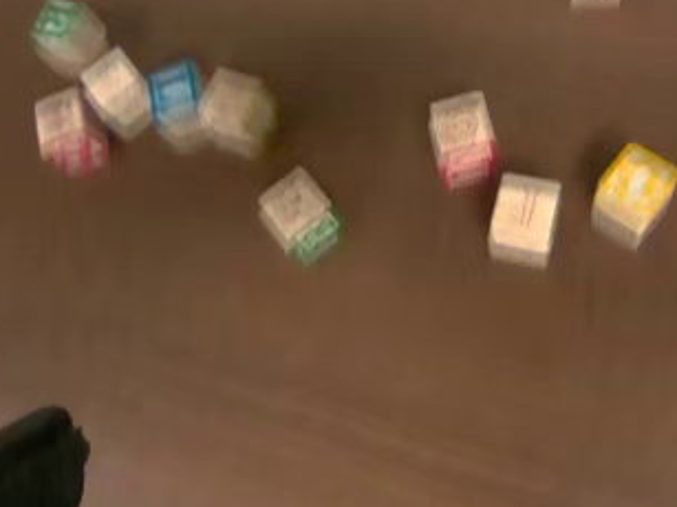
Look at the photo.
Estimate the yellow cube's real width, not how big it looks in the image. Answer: 0.035 meters
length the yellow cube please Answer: 0.051 meters
